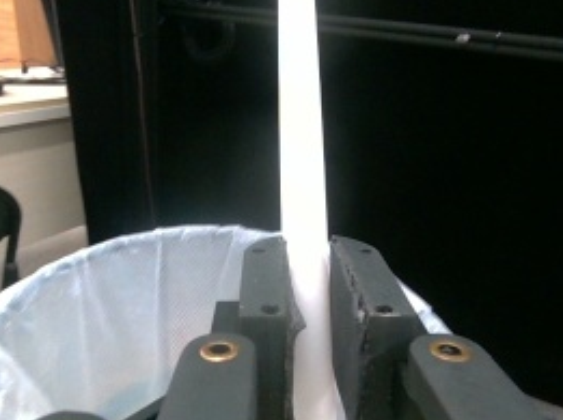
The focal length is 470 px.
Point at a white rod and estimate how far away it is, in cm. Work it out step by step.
Position in the image: (303, 182)
Endpoints: (280, 214), (326, 212)
Size in pixels = √((326 - 280)² + (214 - 212)²) = 46 px
Physical size ≈ 1.2 cm
Depth = focal length · physical size / size in pixels = 470 · 1.2 / 46 = 12.3 cm
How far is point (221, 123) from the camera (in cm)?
138.2
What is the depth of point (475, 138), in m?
1.05
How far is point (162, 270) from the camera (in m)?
0.33
